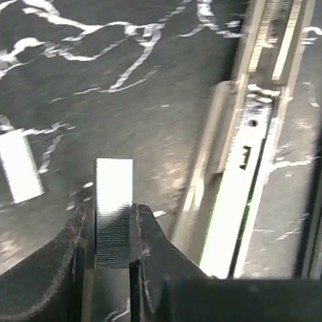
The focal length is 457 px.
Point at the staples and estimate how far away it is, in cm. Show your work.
Position in the image: (113, 188)
Edge pixels: (114, 159), (114, 267)
Apparent span = 267 - 159 = 108 px
Real span ≈ 3.5 cm
Depth = focal length · real span / apparent span = 457 · 3.5 / 108 = 14.8 cm
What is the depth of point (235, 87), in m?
0.202
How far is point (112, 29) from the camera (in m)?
0.223
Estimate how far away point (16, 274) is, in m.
0.088
